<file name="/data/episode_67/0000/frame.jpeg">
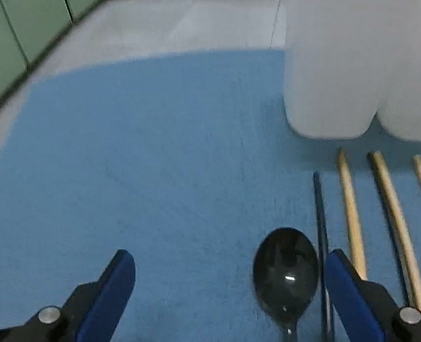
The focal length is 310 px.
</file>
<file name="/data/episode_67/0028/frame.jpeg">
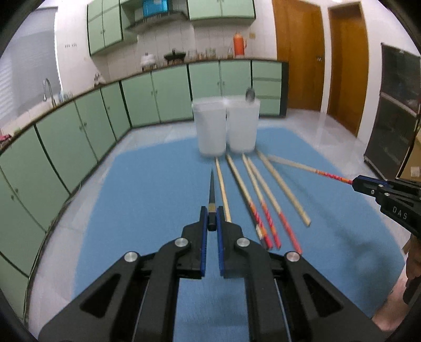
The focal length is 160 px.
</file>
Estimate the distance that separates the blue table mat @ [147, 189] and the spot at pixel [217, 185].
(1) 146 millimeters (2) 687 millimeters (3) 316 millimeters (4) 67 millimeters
1
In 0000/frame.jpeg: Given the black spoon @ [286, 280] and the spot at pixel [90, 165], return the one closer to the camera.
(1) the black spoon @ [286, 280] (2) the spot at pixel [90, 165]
1
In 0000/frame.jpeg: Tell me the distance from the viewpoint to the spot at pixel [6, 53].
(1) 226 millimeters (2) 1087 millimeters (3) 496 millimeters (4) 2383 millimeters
2
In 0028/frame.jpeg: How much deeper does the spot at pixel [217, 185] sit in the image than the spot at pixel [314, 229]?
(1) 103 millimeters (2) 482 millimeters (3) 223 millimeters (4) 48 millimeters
1
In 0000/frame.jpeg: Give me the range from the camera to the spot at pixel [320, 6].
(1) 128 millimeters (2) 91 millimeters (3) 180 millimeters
1
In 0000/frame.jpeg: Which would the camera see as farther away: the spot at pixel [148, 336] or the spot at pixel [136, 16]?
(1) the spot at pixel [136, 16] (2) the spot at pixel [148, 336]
1
